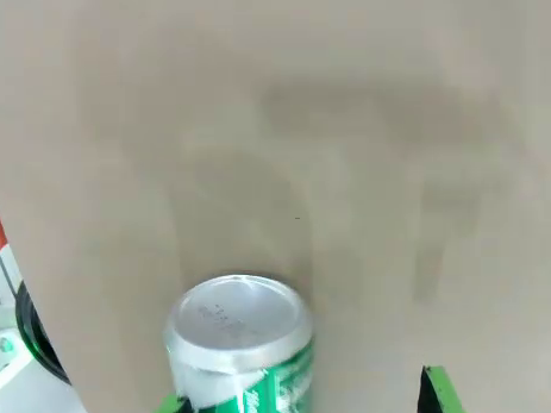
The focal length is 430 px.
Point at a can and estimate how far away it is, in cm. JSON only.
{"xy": [249, 382], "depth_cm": 13.2}
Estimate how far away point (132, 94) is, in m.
0.145
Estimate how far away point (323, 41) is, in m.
0.127
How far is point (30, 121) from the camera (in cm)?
15.6
